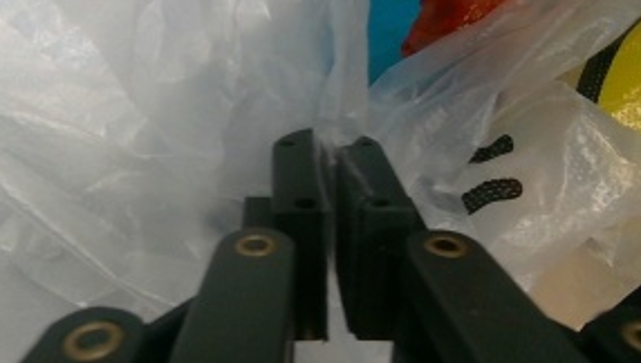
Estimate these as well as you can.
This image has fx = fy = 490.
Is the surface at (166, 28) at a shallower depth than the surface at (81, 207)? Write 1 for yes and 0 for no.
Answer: 0
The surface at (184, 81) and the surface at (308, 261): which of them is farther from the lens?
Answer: The surface at (184, 81)
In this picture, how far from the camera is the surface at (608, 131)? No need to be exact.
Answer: Approx. 5 inches
